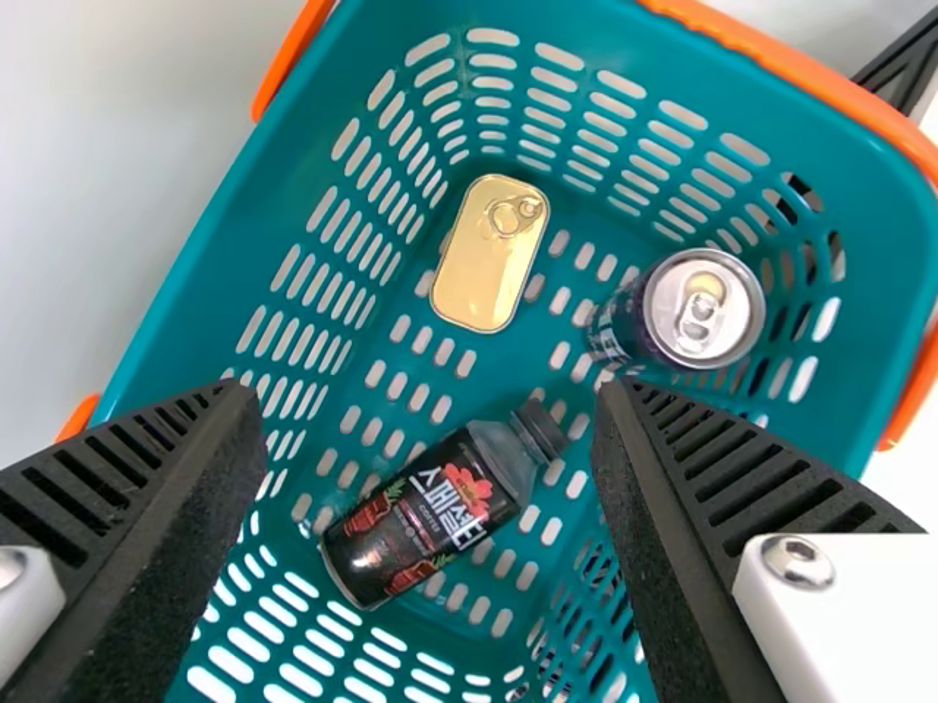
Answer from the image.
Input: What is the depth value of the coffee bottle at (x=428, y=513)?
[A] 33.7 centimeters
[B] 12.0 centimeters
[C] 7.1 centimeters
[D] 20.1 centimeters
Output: A
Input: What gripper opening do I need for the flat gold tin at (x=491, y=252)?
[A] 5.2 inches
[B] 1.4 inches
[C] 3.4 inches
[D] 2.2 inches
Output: D
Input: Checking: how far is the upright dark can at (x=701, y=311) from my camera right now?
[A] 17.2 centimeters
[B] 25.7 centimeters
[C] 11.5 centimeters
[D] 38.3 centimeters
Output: B
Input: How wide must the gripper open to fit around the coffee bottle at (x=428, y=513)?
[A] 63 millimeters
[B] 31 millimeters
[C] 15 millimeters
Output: A
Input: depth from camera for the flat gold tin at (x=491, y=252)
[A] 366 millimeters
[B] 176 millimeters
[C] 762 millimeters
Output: A
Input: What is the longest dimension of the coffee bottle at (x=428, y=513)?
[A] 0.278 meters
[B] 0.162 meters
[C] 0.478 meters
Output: B
